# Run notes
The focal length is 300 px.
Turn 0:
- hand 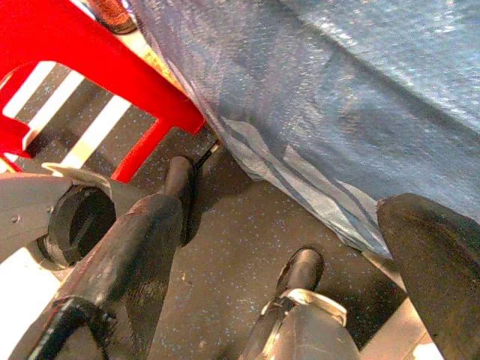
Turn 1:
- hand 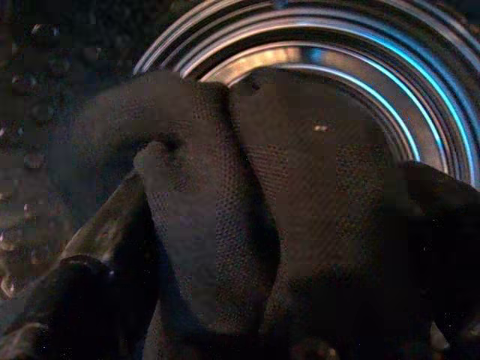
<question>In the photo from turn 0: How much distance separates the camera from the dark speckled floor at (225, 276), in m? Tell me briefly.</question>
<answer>Roughly 0.646 m from the viewpoint.</answer>
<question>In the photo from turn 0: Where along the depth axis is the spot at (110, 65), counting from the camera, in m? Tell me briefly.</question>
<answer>Roughly 0.371 m from the viewpoint.</answer>
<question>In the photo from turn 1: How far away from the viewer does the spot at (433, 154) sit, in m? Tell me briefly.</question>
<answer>0.408 m, roughly.</answer>
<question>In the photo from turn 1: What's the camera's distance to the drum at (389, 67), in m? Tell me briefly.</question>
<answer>Close to 0.414 m.</answer>
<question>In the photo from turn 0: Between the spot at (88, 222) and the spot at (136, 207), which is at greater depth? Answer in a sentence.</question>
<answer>The spot at (88, 222) lies farther out.</answer>
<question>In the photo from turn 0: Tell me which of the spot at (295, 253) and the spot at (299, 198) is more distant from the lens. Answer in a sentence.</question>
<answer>The spot at (295, 253) is the more distant one.</answer>
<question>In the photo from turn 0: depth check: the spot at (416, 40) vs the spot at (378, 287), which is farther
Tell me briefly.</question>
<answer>Probably the spot at (378, 287).</answer>
